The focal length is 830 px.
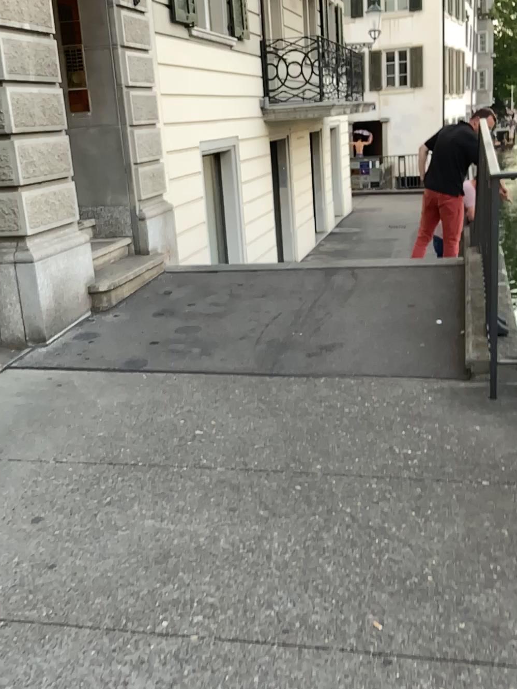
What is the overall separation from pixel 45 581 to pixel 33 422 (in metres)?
1.57

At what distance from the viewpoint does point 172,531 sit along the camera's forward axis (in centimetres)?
299

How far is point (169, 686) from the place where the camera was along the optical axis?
7.20 ft

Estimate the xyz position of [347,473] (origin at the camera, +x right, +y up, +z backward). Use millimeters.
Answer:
(366, -531, -3415)

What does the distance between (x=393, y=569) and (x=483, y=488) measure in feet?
2.33

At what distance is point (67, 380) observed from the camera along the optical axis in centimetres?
479

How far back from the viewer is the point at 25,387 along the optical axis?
15.5ft

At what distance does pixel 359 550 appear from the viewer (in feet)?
9.22

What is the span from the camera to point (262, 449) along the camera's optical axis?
12.0 feet

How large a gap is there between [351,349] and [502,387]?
0.96 m

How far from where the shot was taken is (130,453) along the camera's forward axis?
370cm

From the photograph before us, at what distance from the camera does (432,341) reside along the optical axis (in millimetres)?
4960

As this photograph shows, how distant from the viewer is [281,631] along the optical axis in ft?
7.87

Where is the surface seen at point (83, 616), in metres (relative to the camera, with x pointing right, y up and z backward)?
(-0.53, -0.82, -2.52)

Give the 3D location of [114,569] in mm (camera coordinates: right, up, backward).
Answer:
(-475, -746, -2756)
